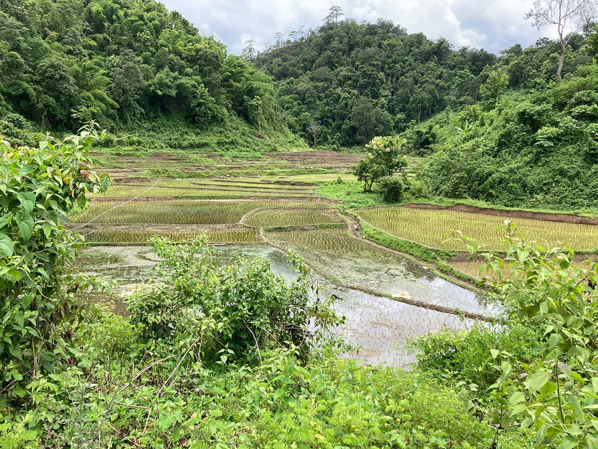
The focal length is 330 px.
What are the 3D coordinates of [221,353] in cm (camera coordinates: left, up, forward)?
(84, -140, 363)

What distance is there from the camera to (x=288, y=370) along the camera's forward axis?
207cm

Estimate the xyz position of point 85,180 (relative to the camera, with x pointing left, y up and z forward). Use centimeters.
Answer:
(145, 30, 225)

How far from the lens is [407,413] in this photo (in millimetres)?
2441

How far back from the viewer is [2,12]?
2844 cm

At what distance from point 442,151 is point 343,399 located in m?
23.0

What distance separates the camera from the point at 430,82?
187 feet

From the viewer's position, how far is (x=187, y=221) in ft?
46.3

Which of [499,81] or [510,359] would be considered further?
[499,81]

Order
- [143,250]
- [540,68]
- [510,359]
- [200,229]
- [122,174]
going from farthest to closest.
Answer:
[540,68] > [122,174] > [200,229] > [143,250] > [510,359]

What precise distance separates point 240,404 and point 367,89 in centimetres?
6684

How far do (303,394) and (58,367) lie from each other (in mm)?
1761

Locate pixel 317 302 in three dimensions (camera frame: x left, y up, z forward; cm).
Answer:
(-20, -88, 376)

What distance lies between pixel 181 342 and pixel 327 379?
1.32m

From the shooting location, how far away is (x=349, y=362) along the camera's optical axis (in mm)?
2854

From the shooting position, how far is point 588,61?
86.3 ft

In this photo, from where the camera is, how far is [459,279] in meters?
9.00

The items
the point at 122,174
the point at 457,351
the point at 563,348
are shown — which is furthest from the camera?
the point at 122,174

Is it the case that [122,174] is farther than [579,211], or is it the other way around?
[122,174]

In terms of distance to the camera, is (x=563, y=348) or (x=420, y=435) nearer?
(x=563, y=348)

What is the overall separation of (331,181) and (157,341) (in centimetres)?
2208

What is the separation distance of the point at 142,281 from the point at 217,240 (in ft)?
13.1

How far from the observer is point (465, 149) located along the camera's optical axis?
62.8 feet
